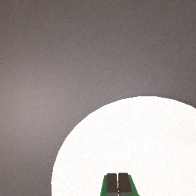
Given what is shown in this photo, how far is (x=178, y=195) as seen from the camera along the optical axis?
0.925ft

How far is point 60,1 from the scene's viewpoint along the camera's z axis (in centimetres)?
29.2

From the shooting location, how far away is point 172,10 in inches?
10.93

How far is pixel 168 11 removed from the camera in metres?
0.278

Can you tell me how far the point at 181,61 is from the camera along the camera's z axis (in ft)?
0.914

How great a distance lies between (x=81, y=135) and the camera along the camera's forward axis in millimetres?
282

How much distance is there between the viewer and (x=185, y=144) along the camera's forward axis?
275mm

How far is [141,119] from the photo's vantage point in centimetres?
27.6
